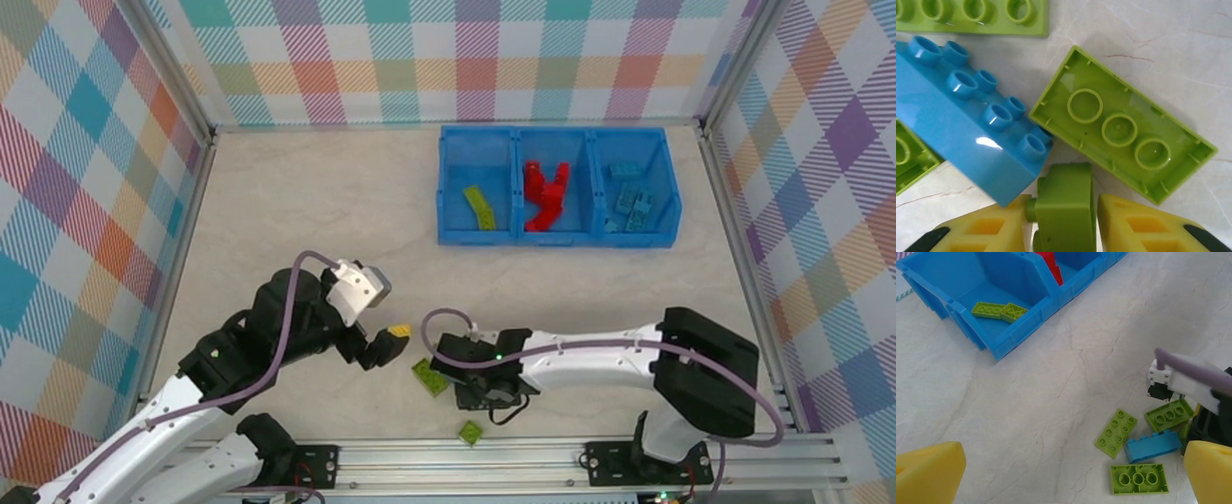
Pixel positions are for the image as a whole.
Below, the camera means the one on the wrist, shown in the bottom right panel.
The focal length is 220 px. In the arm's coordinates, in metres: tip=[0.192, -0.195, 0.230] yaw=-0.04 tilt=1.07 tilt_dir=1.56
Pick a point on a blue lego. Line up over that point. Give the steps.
Blue lego: at (1153, 446)
Where the gripper would land: (1083, 499)
Error right in the picture ≈ 0.087 m
Error up in the picture ≈ 0.052 m
Picture right, in the arm's axes = (cos(yaw), sin(yaw)) = (cos(-0.04), sin(-0.04)) = (0.999, -0.040)
Picture up, in the arm's axes = (-sin(yaw), cos(yaw)) = (0.040, 0.999)
Move = error right · picture right + error up · picture up = 0.087 · (0.999, -0.040) + 0.052 · (0.040, 0.999) = (0.089, 0.048) m
Goal = tip + move = (0.192, -0.195) + (0.089, 0.048) = (0.281, -0.147) m
Distance to move = √(0.089² + 0.048²) = 0.101 m
Lined up already (within 0.02 m)? 0.101 ≥ 0.02, so no
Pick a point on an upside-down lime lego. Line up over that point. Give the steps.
Upside-down lime lego: at (1139, 479)
Where the gripper would land: (1083, 499)
Error right in the picture ≈ 0.068 m
Error up in the picture ≈ 0.019 m
Picture right, in the arm's axes = (cos(yaw), sin(yaw)) = (cos(-0.04), sin(-0.04)) = (0.999, -0.040)
Picture up, in the arm's axes = (-sin(yaw), cos(yaw)) = (0.040, 0.999)
Move = error right · picture right + error up · picture up = 0.068 · (0.999, -0.040) + 0.019 · (0.040, 0.999) = (0.069, 0.016) m
Goal = tip + move = (0.192, -0.195) + (0.069, 0.016) = (0.261, -0.179) m
Distance to move = √(0.069² + 0.016²) = 0.071 m
Lined up already (within 0.02 m)? 0.071 ≥ 0.02, so no
